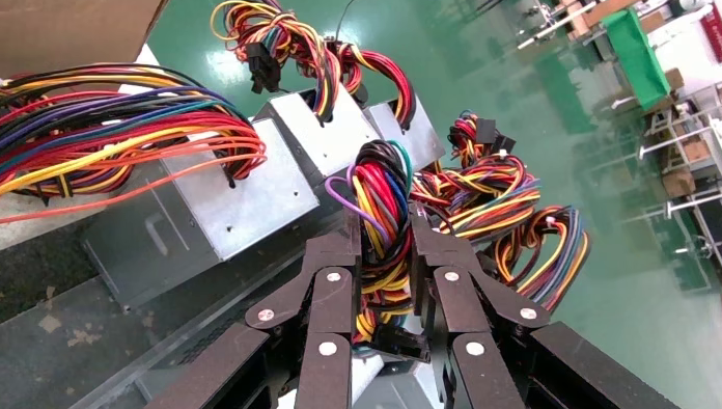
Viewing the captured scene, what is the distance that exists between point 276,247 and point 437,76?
276.7cm

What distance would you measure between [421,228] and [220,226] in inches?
5.27

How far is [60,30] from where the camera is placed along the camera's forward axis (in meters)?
0.267

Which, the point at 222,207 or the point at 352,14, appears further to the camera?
the point at 352,14

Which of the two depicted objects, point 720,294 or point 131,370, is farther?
point 720,294

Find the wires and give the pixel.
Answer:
(381, 184)

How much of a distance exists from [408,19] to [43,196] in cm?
301.6

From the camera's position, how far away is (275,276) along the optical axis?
0.429 m

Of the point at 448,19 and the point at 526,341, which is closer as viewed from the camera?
the point at 526,341

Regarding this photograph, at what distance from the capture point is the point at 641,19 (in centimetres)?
558.7

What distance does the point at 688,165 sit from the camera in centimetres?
562.4

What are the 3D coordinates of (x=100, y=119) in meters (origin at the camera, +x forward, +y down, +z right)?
(0.178, -0.034, -0.104)

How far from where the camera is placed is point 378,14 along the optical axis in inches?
107.98

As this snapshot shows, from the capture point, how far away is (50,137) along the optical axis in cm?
17.4

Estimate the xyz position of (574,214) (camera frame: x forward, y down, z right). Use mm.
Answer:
(318, 7, 149)

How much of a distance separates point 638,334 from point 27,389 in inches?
179.36

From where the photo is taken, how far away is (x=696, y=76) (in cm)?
594.1

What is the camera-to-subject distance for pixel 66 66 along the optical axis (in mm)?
303
